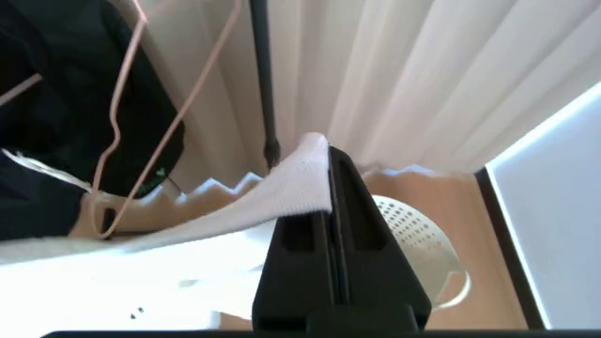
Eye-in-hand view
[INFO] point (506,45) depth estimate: 76.2 cm
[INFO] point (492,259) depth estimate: 137.0 cm
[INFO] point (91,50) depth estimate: 48.2 cm
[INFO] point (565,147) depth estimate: 105.1 cm
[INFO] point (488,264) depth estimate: 136.0 cm
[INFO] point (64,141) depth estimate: 51.7 cm
